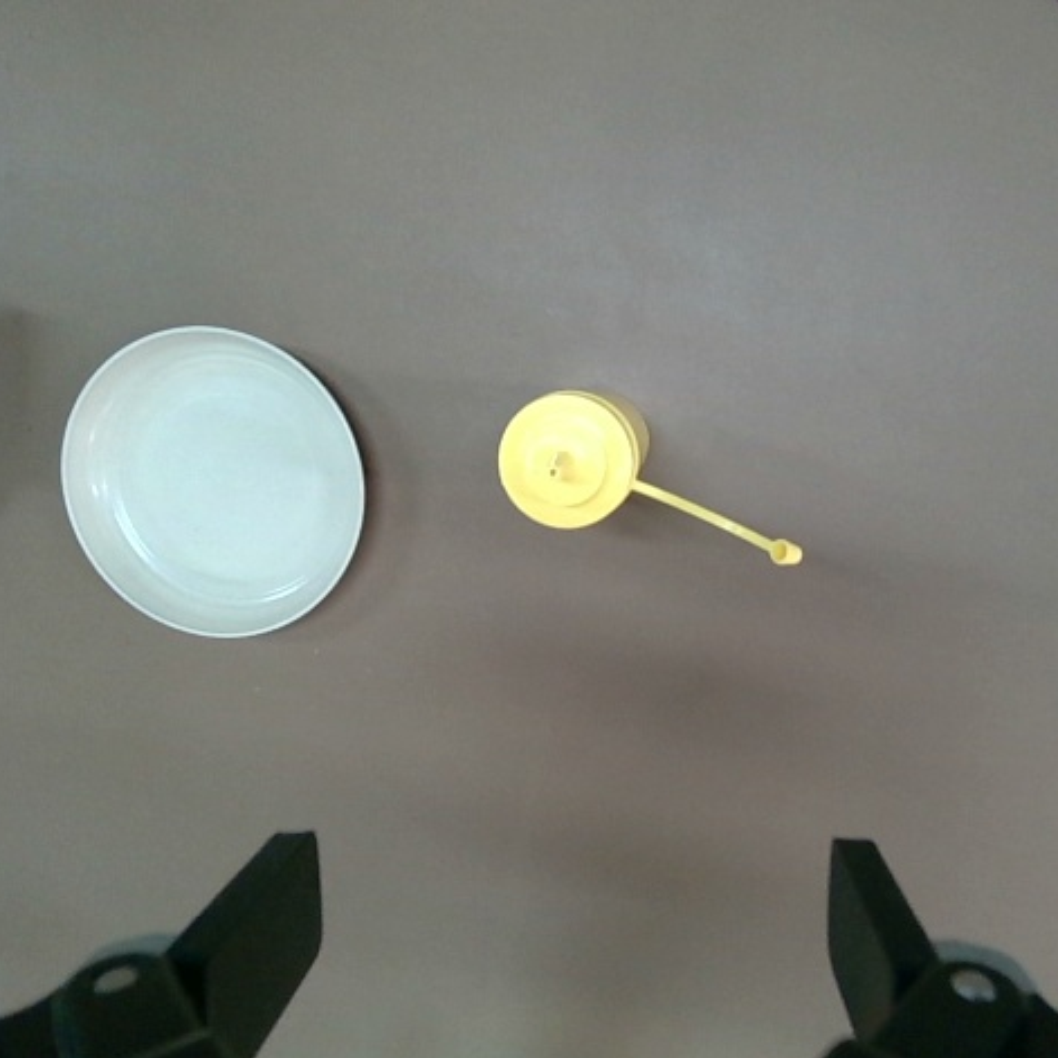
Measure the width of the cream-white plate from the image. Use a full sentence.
The cream-white plate is approximately 19.6 centimetres in width.
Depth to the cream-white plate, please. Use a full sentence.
In this image, the depth of the cream-white plate is roughly 56.7 centimetres.
